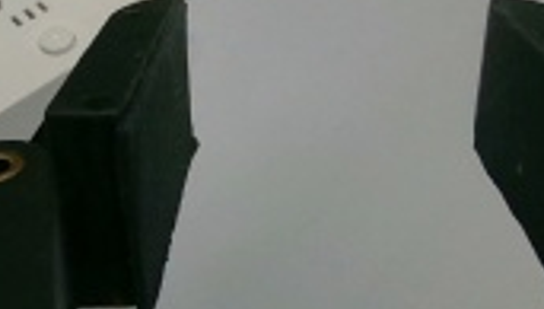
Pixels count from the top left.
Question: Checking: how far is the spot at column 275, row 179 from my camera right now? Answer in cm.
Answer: That's 28.9 centimetres.

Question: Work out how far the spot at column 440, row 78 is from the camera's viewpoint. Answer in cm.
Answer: The camera is 31.9 centimetres from the spot at column 440, row 78.

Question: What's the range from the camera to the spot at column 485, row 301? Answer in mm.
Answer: 260 millimetres from the camera.

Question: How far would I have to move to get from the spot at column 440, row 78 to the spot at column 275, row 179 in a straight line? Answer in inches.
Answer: Straight line: 3.7 inches.

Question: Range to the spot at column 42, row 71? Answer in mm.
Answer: Looks like 278 millimetres.

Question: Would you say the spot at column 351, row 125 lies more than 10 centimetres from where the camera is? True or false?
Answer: True.

